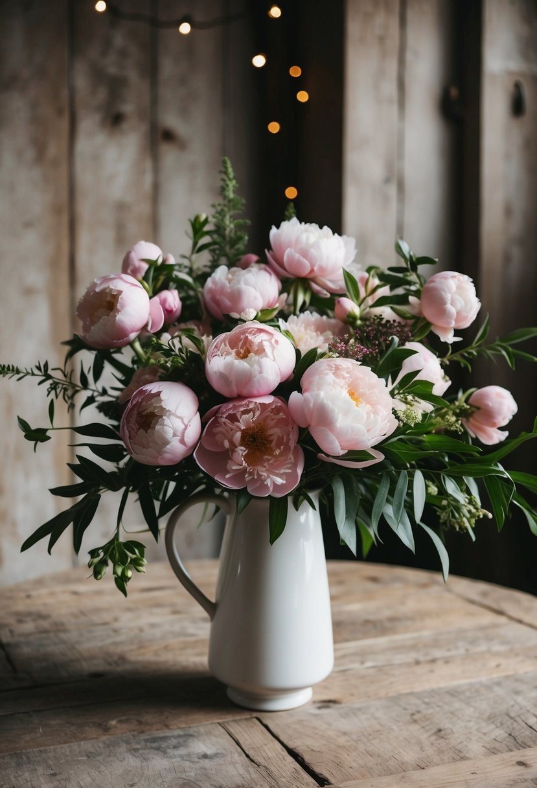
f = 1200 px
[request] What is the true 3D distance from the pitcher handle at pixel x=175, y=555 to the white vase at pixel x=266, y=605 (meters)? Format: JSON
[reply] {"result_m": 0.11}
[request] Tell me the distance between the camera and the pitcher base at pixel x=270, y=700. Answer in meters. Format: JSON
[reply] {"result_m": 1.22}
[request] Report the depth value at the surface at x=355, y=410. Answer in meters. Format: JSON
[reply] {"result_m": 1.06}
[request] Straight-line distance, the surface at x=227, y=245 to the green leaf at pixel x=346, y=507 (meters)? Format: JSON
[reply] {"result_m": 0.33}
[request] Estimate how far from the lens the blush peony flower at pixel x=252, y=447 is. Answer in meters. Format: JSON
[reply] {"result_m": 1.09}
[request] I want to know how far the pitcher base at pixel x=270, y=700 is from the blush peony flower at pixel x=252, y=447. Answer in meters. Format: JSON
[reply] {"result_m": 0.30}
